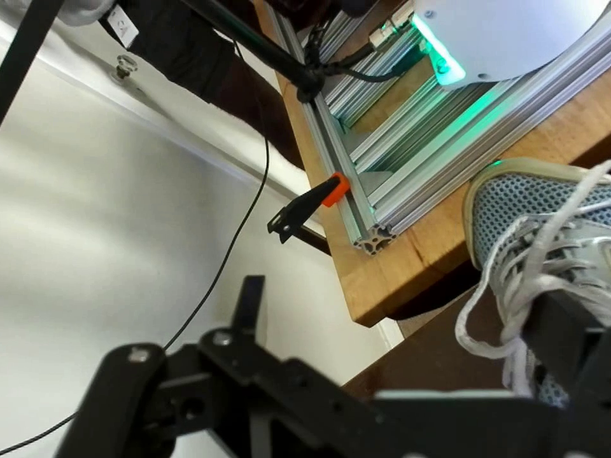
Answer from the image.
From the camera, how far is pixel (254,93)? Answer in centimeters. Use a full sentence.
Answer: Pixel (254,93) lies at roughly 122.1 cm from the camera.
From the camera, how far is pixel (466,153)? Answer in centimeters. Use a full sentence.
Answer: Pixel (466,153) lies at roughly 42.6 cm from the camera.
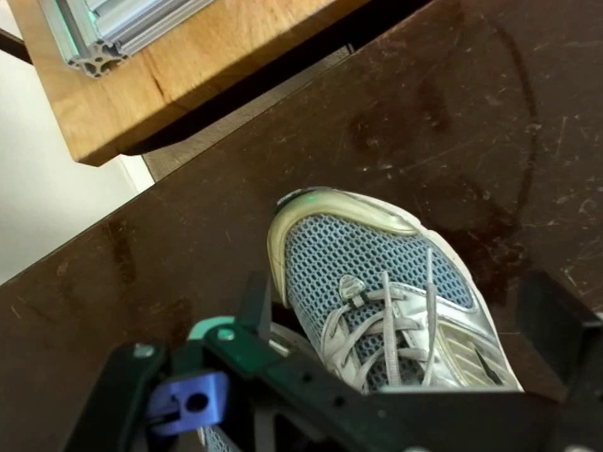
From the camera, how far is pixel (179,183)? Answer in centimeters. Use a full sentence.
Answer: Pixel (179,183) lies at roughly 35.8 cm from the camera.
From the camera, how far is pixel (137,24)? Answer in centimeters. Use a full sentence.
Answer: Pixel (137,24) lies at roughly 35.7 cm from the camera.
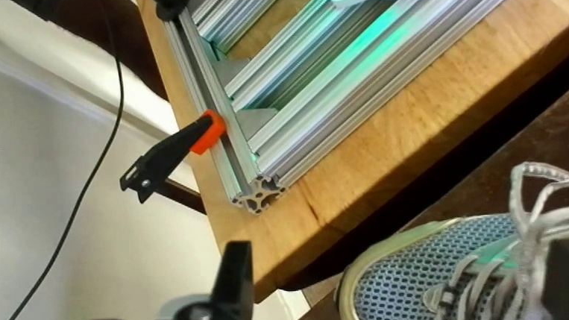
From the camera, how far is pixel (141,99)? Answer in centimeters. Use a full sentence.
Answer: Pixel (141,99) lies at roughly 147.5 cm from the camera.
From the camera, how far is pixel (1,28)? Answer in centimeters. Use a full sentence.
Answer: Pixel (1,28) lies at roughly 125.1 cm from the camera.
